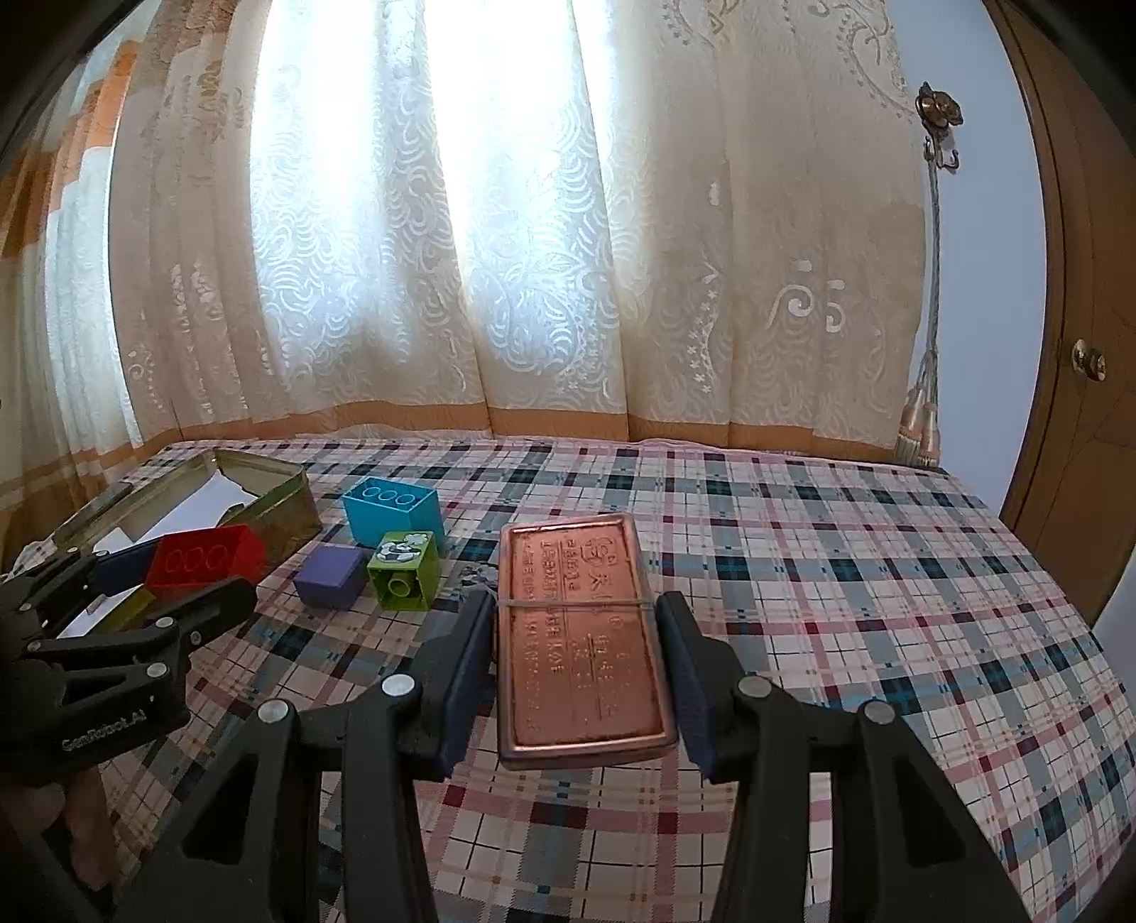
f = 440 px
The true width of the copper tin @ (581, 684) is four centimetres.
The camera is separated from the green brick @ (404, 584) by twenty-three centimetres.
